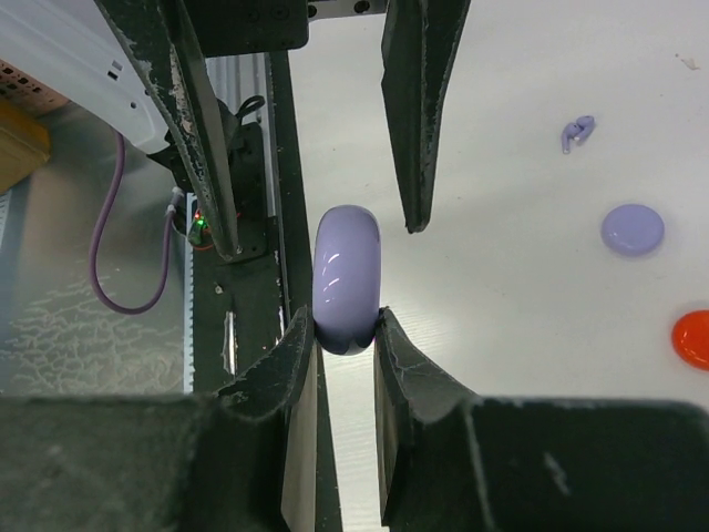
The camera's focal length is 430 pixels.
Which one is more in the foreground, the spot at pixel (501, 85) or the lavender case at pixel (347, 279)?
The lavender case at pixel (347, 279)
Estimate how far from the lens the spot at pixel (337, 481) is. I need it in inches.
16.1 in
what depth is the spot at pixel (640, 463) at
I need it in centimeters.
3.1 cm
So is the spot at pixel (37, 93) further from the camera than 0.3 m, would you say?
Yes
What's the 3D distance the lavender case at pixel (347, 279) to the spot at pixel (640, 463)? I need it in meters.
0.093 m
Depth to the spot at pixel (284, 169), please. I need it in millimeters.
556 mm
